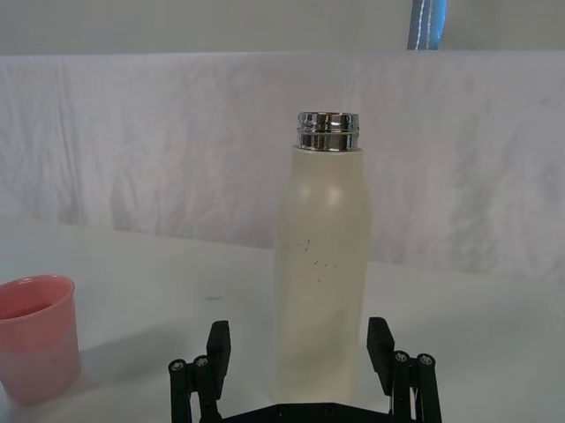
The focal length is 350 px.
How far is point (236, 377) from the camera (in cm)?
30.4
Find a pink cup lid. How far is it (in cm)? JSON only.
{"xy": [35, 335], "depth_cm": 25.3}
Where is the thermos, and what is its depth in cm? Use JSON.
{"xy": [324, 274], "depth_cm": 23.5}
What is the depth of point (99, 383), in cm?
29.3
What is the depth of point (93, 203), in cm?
71.6
